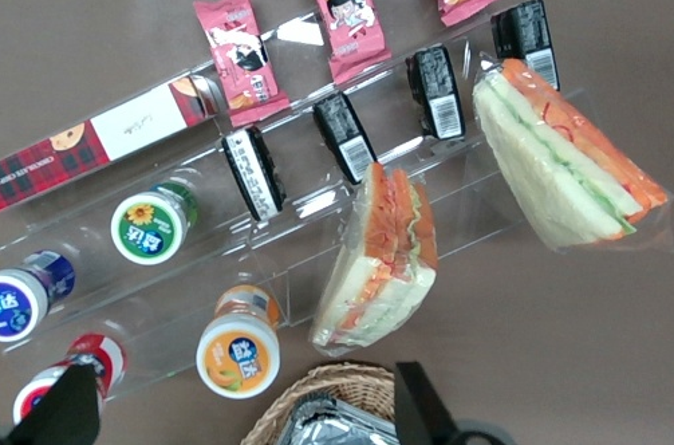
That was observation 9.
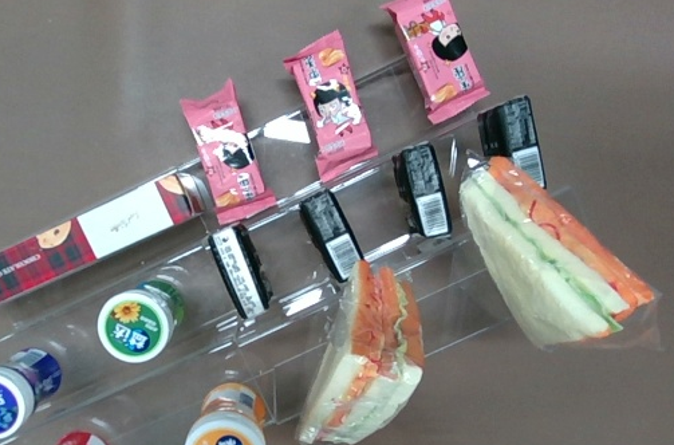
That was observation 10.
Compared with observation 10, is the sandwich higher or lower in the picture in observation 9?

higher

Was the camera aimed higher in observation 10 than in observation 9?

yes

